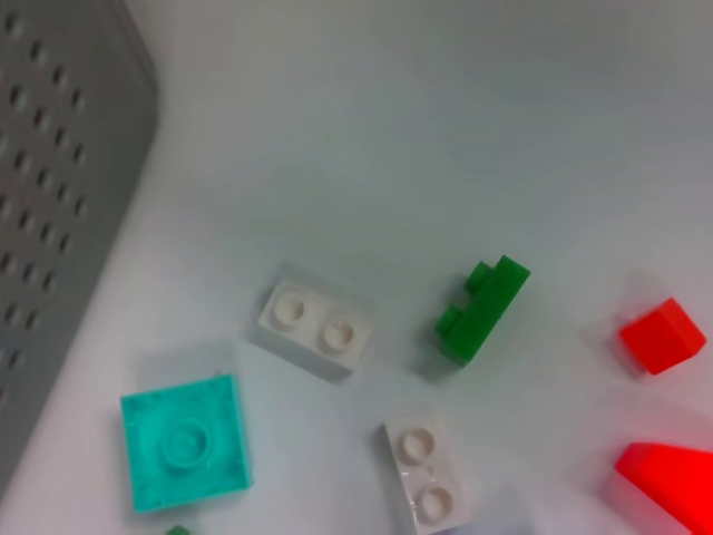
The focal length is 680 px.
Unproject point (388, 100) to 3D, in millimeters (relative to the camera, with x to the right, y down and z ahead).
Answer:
(12, -55, 219)

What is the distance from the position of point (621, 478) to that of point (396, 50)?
147 millimetres

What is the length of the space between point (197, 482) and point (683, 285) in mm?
152

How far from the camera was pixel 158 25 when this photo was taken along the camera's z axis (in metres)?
0.226

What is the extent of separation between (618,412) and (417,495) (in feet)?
0.209

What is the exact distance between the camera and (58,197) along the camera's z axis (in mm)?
163

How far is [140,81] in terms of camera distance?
0.191 m

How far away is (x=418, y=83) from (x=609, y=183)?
6.8 centimetres

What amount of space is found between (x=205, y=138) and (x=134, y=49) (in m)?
0.038

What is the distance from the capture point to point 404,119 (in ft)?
0.713

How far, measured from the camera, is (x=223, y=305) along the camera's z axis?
20.6 cm

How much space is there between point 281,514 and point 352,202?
95 mm

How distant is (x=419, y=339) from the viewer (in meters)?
0.203

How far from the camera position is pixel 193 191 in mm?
214

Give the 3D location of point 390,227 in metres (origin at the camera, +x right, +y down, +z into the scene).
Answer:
(0.013, -0.014, 0.210)

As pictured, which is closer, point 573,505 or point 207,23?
point 573,505

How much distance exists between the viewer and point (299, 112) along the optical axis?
8.61 inches

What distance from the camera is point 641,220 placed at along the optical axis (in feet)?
0.686

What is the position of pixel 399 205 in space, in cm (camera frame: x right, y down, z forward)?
(1.5, -2.1, 21.2)
